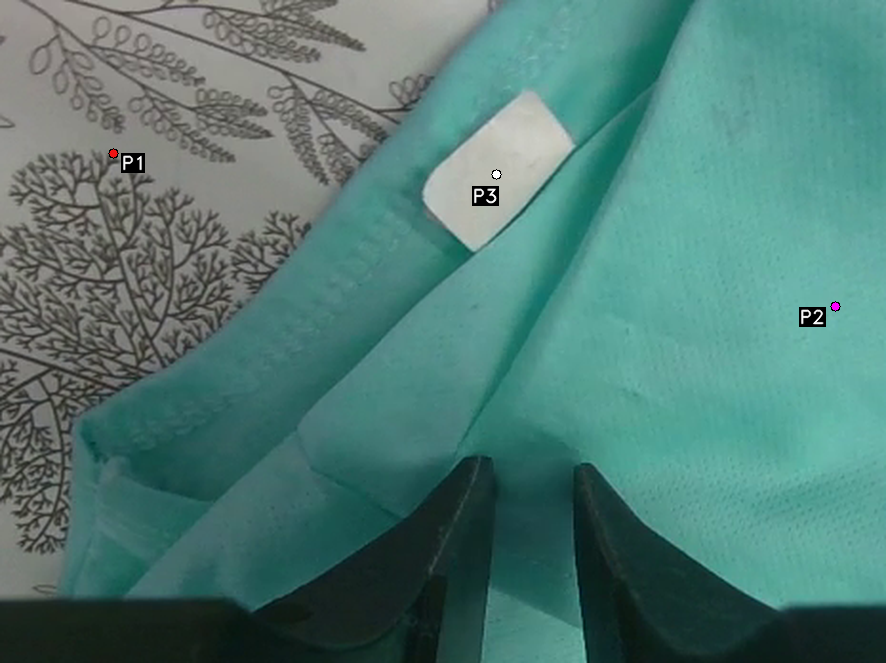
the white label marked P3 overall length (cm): 2.7
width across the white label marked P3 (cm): 1.5
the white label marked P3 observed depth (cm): 13.2
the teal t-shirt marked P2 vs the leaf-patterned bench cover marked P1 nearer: leaf-patterned bench cover
